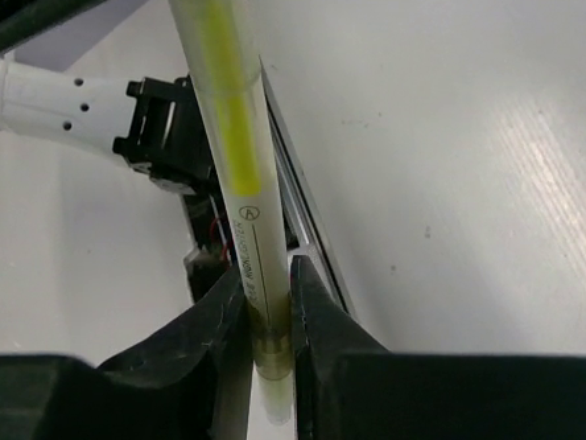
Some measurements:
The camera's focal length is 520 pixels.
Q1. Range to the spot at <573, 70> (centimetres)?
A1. around 38.7 centimetres

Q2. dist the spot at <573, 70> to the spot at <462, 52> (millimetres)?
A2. around 89 millimetres

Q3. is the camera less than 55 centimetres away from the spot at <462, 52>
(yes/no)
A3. yes

